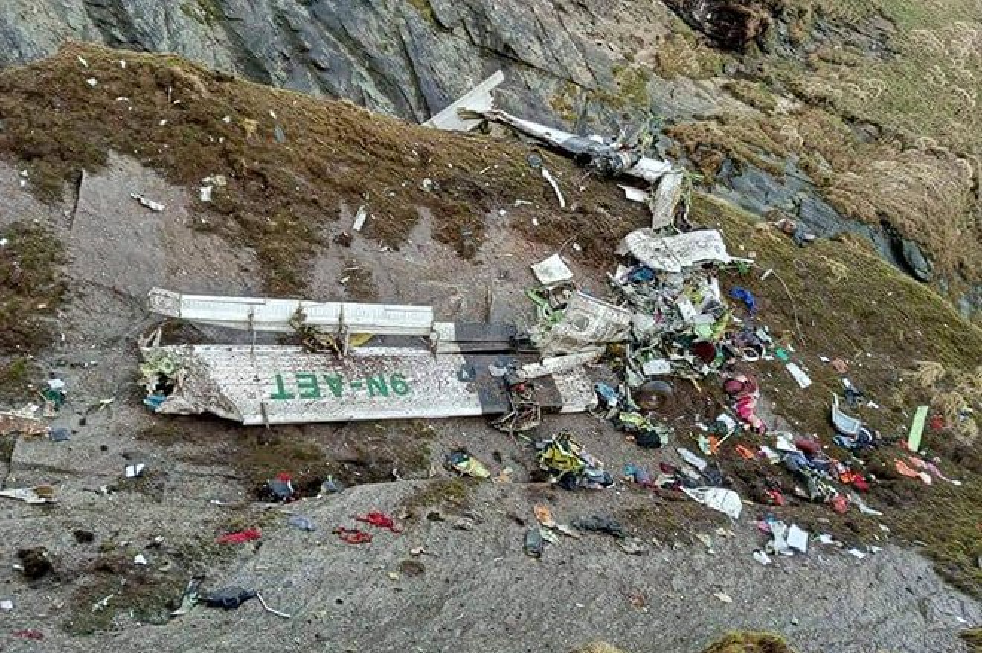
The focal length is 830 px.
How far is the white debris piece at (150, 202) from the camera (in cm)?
947.7
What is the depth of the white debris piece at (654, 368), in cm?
1066.4
